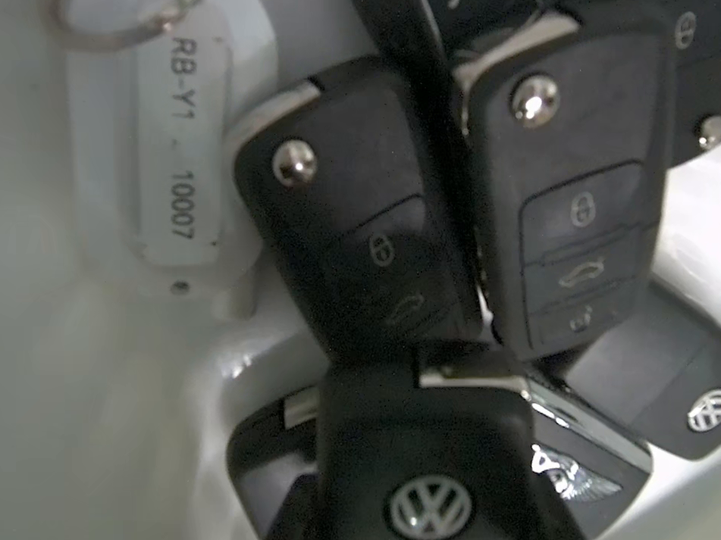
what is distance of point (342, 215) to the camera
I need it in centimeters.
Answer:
8.5 centimeters.
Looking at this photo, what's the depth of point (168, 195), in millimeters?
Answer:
95 millimeters.
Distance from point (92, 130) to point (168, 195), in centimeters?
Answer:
1.6 centimeters.
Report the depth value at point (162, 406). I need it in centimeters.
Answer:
12.6 centimeters.
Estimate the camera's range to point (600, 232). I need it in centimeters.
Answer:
8.3 centimeters.
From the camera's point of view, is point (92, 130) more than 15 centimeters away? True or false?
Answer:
False.
